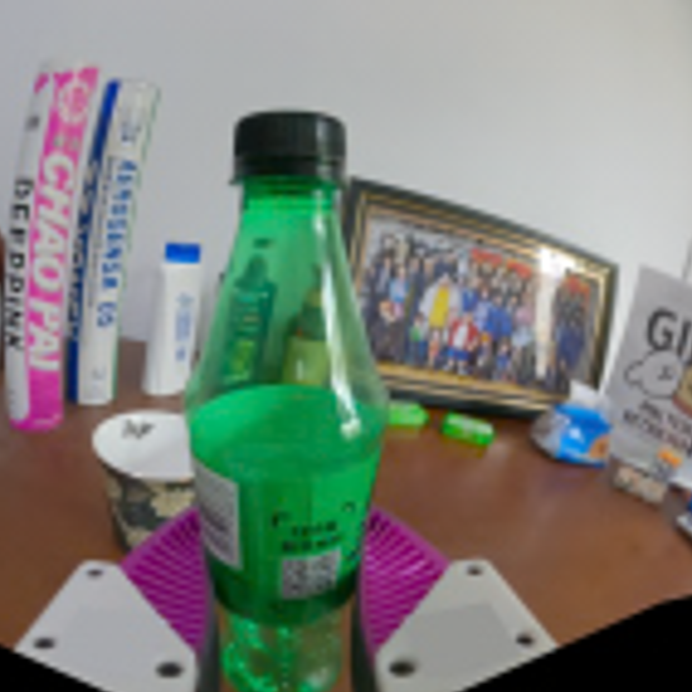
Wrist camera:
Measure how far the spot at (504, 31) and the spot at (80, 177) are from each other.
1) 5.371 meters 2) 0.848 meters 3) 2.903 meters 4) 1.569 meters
2
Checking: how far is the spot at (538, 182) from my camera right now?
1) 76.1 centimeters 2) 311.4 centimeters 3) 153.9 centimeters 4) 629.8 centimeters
1
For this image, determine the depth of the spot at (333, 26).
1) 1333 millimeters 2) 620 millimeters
2
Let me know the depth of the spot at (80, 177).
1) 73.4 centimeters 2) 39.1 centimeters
2
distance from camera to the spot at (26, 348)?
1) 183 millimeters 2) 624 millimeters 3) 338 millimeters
3
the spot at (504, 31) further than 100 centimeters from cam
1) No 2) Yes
1
